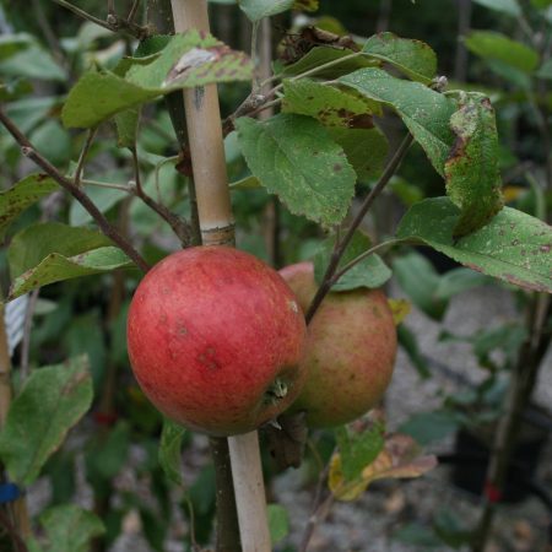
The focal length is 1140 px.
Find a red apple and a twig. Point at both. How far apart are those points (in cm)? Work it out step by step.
Red apple: pixel (217, 339), depth ≈ 43.4 cm
Twig: pixel (357, 223), depth ≈ 50.2 cm
Gap across the image ≈ 7.5 cm
Depth gap = 50.2 - 43.4 = 6.8 cm
Total distance = √(gap across the image² + depth gap²) = √(7.5² + 6.8²) = 10.1 cm
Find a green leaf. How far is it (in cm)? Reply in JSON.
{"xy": [152, 77], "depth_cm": 39.4}
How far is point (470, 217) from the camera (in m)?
0.453
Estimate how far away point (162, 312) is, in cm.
44.2
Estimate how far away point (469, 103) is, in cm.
44.0
